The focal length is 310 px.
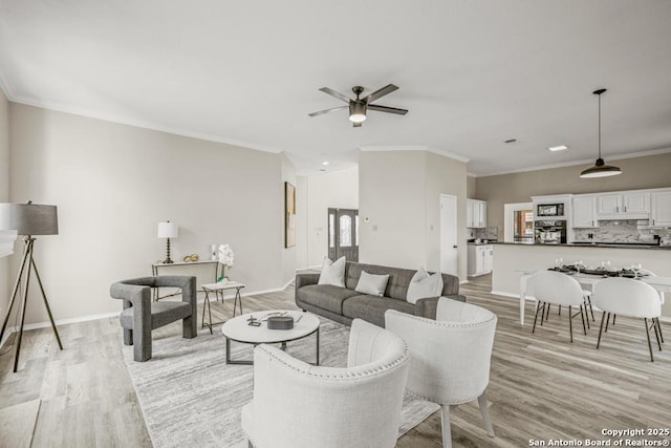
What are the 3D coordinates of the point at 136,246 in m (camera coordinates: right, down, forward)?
(-3.08, 0.34, 4.84)

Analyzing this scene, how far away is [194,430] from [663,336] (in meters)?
5.24

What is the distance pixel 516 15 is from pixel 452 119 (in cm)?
240

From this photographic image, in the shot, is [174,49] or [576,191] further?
[576,191]

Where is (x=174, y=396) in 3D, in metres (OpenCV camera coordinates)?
(-1.27, 1.36, 2.47)

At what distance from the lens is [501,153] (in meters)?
6.95

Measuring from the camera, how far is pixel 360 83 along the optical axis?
11.7 ft

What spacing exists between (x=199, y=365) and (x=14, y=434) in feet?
4.10

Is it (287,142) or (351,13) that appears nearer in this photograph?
(351,13)

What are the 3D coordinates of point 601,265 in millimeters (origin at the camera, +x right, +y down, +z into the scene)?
(3798, 599, 4461)

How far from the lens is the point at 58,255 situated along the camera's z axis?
4250mm

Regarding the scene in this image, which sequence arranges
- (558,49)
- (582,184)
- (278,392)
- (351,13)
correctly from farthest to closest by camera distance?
(582,184) > (558,49) > (351,13) > (278,392)

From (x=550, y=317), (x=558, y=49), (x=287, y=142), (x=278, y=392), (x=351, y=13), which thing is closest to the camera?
(x=278, y=392)

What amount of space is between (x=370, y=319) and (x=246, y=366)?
1.38 metres

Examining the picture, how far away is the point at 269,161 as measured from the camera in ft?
21.0

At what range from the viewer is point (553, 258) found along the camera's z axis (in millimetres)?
5410

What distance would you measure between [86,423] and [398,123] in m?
4.90

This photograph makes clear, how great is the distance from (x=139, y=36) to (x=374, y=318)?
349cm

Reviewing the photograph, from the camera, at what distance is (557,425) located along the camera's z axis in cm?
210

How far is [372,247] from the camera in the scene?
646cm

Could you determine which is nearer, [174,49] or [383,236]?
[174,49]

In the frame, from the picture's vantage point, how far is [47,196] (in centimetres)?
420

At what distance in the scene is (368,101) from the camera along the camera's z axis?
3.46 meters
